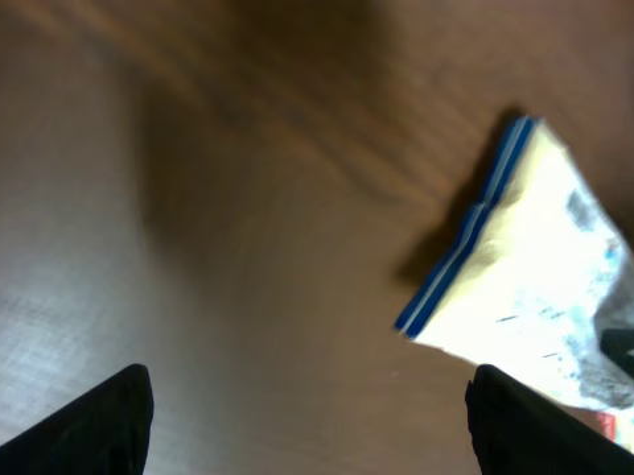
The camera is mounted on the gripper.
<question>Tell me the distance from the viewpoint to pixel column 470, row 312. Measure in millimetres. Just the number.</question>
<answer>211</answer>
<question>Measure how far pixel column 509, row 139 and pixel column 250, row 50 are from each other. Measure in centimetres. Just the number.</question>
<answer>14.8</answer>
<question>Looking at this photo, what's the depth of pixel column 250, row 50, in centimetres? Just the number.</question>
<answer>19.2</answer>
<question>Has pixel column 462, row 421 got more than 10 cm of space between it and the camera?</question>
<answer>yes</answer>
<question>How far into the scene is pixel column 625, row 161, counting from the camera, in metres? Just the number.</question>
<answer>0.293</answer>
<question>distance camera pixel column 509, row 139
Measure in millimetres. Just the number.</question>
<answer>240</answer>
